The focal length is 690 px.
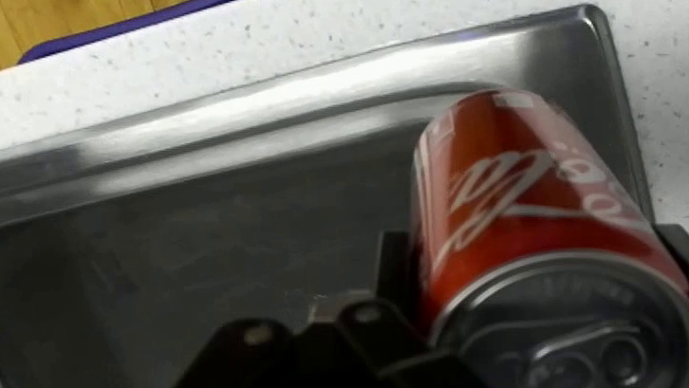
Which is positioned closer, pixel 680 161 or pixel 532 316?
pixel 532 316

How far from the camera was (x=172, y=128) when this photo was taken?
36.2 cm

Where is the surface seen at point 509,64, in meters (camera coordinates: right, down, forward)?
(0.075, -0.059, 0.309)

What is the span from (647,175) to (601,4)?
0.272 feet

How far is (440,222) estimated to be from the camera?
153mm

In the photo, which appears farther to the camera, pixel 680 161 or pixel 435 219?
pixel 680 161

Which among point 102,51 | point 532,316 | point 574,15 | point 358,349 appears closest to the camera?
point 358,349

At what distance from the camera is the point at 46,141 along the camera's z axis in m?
0.388

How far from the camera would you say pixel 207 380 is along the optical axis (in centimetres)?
10.7

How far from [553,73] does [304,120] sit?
12.3 centimetres

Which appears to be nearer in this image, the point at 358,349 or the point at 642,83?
the point at 358,349

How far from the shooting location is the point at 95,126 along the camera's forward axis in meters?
0.377

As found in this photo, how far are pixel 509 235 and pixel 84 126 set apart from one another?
0.301 m

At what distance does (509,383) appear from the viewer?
13.4 cm

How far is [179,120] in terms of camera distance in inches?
14.17

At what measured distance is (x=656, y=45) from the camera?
0.294 m

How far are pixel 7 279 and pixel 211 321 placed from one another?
15.4 cm

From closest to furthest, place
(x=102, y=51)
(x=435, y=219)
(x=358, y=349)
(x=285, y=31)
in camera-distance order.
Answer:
(x=358, y=349) → (x=435, y=219) → (x=285, y=31) → (x=102, y=51)

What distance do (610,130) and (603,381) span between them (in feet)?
0.659

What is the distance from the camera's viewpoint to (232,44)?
34.3cm

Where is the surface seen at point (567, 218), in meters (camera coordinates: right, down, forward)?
(0.044, 0.005, 0.134)

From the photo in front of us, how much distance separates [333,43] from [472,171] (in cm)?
18.5

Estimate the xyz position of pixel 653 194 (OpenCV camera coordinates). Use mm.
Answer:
(146, 0, 317)
